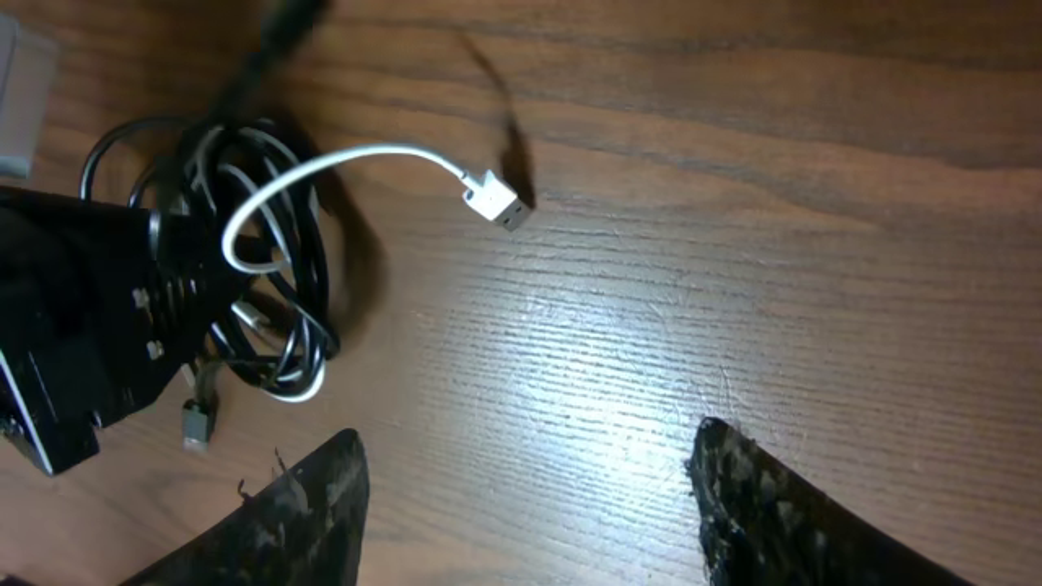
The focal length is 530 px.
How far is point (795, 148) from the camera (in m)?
0.161
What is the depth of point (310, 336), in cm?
22.4
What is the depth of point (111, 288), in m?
0.164
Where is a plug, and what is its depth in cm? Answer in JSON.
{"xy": [494, 201], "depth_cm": 18.9}
